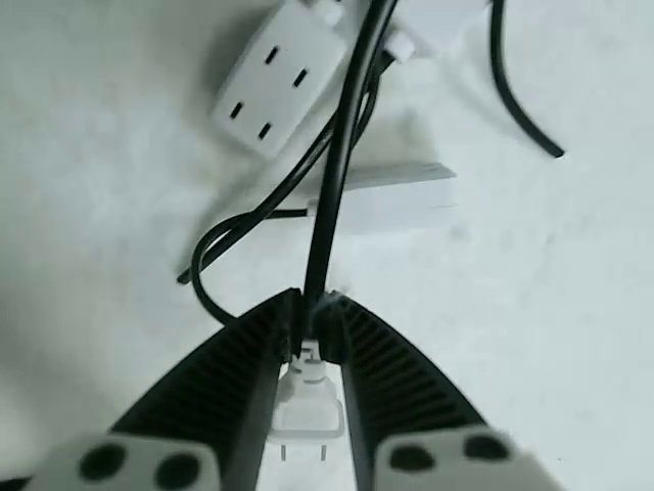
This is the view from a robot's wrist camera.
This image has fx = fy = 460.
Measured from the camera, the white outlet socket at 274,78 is 17 centimetres away.
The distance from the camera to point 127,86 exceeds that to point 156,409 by 9 centimetres.
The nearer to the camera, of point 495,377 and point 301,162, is point 301,162.
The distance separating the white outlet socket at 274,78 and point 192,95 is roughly 3 centimetres.
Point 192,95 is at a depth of 18 centimetres.
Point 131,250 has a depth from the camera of 20 centimetres.
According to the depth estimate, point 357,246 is 20 centimetres from the camera.
